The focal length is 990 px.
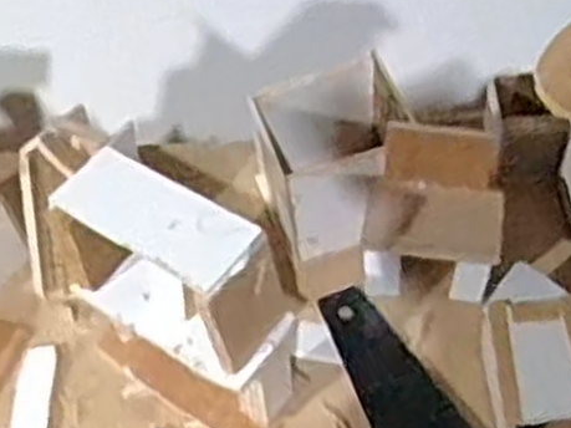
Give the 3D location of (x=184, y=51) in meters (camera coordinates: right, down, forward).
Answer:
(-0.110, -0.178, 1.089)

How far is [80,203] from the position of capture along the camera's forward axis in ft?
1.661

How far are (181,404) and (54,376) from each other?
3.25 inches

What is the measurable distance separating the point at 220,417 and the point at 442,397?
0.132m

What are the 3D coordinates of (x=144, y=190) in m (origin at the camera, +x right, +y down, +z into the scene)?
(-0.071, -0.012, 0.506)

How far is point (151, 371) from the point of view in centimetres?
60.8

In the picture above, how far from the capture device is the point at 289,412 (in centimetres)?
58.6

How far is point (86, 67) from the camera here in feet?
3.621

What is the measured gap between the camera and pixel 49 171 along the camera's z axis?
1.971ft

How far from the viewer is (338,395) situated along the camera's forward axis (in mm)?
590

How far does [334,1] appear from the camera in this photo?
106.3 centimetres

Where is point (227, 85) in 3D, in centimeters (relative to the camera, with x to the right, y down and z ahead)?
(-6.5, -14.3, 110.4)

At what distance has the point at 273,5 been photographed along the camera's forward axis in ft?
3.497

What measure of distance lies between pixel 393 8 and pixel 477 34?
104 mm

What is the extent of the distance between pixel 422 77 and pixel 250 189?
17.86 inches

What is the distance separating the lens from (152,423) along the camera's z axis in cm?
59.0
